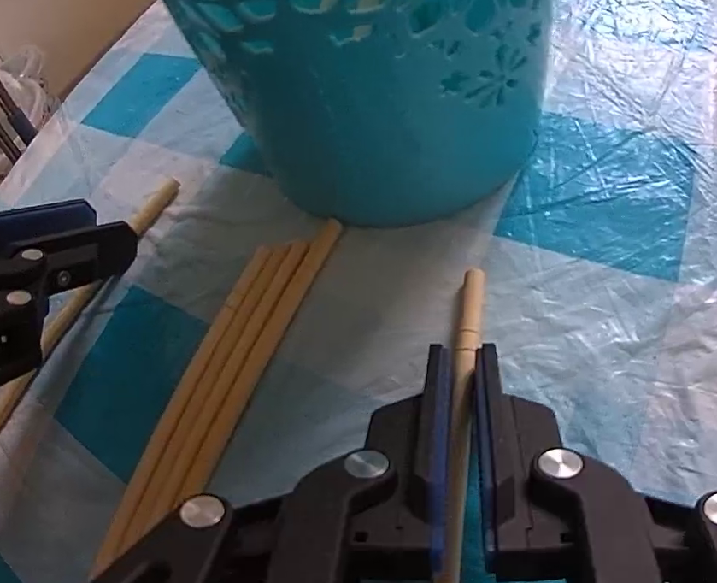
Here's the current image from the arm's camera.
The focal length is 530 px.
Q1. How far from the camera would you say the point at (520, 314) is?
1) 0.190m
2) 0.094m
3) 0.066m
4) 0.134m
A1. 4) 0.134m

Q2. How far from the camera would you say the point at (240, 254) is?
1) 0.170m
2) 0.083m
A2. 1) 0.170m

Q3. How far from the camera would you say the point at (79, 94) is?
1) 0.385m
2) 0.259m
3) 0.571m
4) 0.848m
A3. 2) 0.259m

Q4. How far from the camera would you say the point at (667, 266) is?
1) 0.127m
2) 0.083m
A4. 1) 0.127m

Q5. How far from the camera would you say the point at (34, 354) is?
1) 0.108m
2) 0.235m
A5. 1) 0.108m

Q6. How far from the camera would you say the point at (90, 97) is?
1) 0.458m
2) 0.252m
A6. 2) 0.252m

